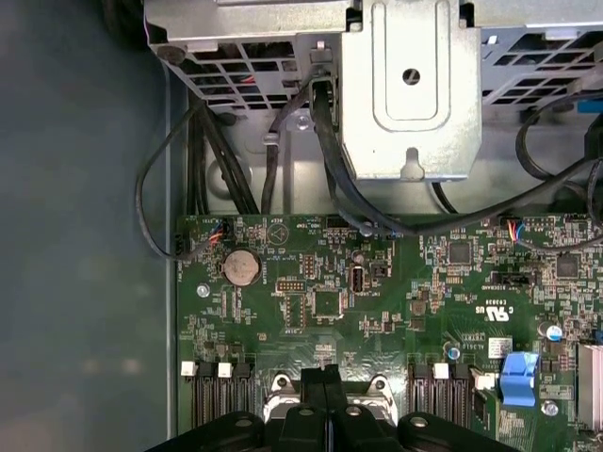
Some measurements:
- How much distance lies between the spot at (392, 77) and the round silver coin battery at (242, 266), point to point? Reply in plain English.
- That's roughly 12.7 cm.
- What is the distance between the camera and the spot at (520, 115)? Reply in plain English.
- Roughly 22.1 cm.
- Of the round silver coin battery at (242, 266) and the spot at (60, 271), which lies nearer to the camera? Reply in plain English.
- That's the spot at (60, 271).
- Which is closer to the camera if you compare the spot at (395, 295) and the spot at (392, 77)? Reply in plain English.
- It looks like the spot at (392, 77) is nearer.
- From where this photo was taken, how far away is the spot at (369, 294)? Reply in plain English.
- 21.2 cm.
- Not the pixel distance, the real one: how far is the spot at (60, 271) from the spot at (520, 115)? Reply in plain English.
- Somewhere around 24.8 cm.
